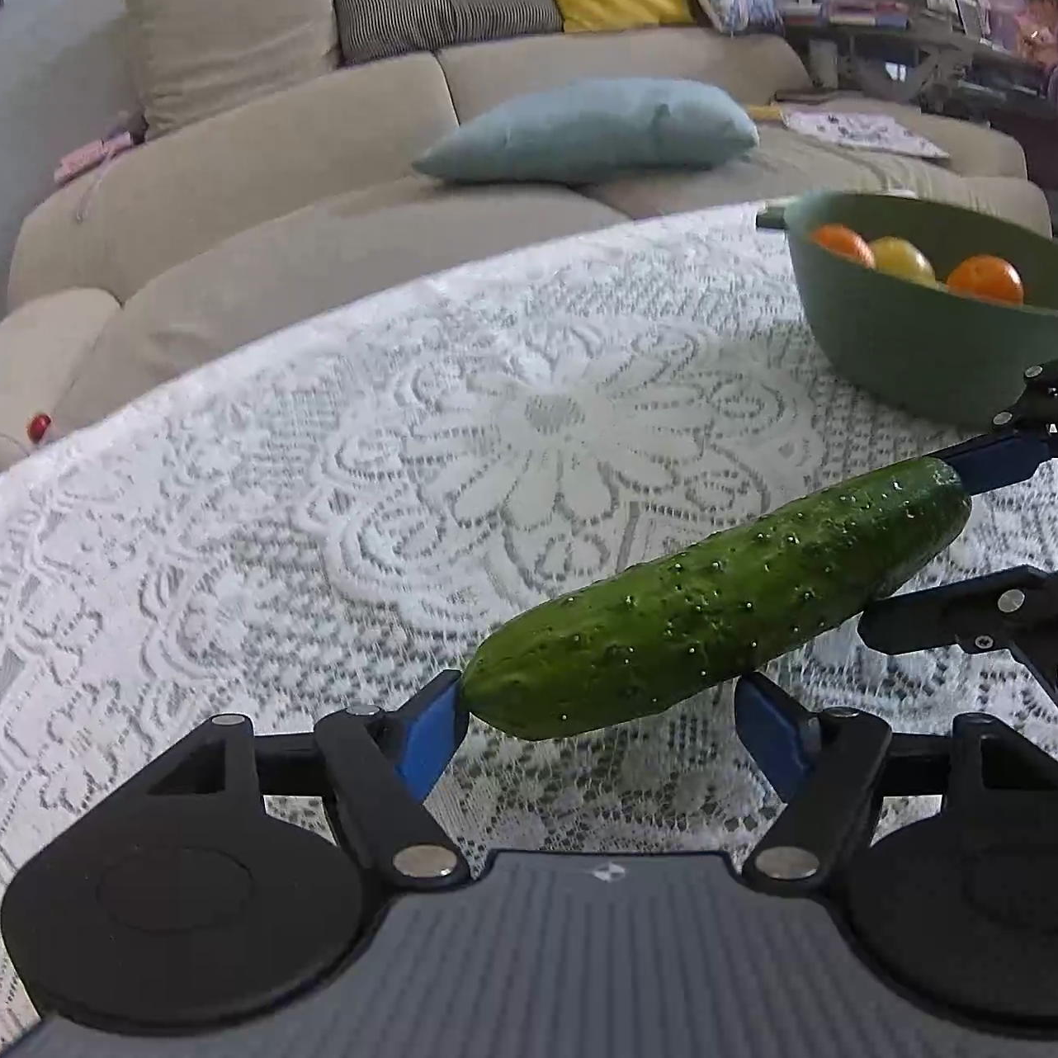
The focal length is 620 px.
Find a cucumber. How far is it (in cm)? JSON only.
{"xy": [621, 649], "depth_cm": 13.8}
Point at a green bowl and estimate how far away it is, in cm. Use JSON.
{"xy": [942, 356], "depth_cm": 23.1}
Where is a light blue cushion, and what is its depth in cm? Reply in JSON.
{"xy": [597, 128], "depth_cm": 65.9}
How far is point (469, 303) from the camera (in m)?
0.431
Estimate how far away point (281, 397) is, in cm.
36.0
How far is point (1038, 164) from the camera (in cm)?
113.1
